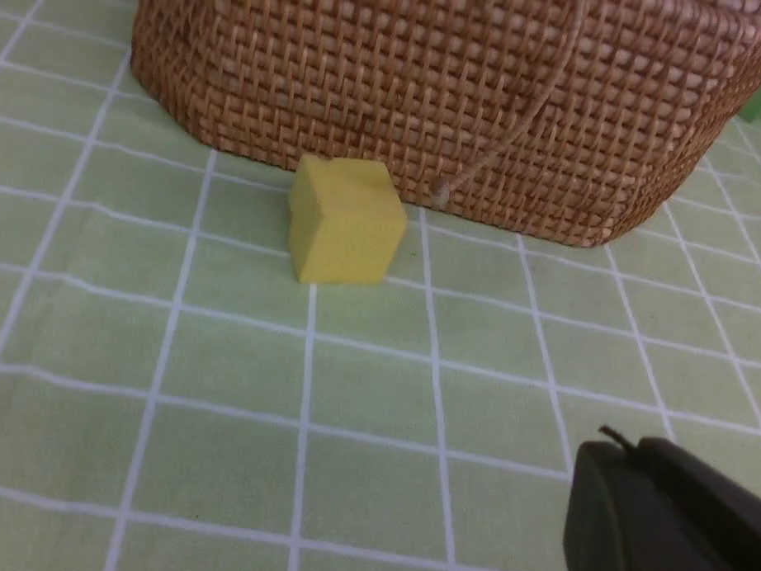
Input: Quick one: is the yellow cube located at <342, 218> under 2 cm wide? Yes or no?
Output: No.
